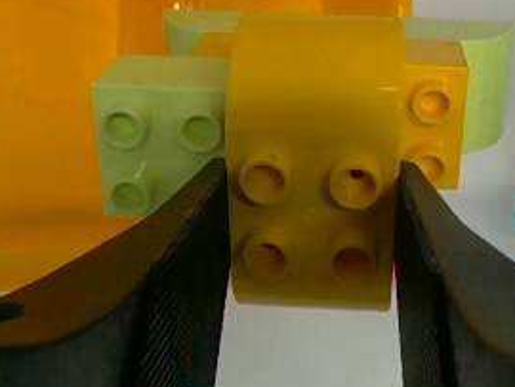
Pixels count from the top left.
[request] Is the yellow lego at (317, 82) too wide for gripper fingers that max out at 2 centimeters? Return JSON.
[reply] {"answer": true}
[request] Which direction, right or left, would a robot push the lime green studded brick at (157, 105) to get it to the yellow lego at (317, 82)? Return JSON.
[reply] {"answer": "right"}
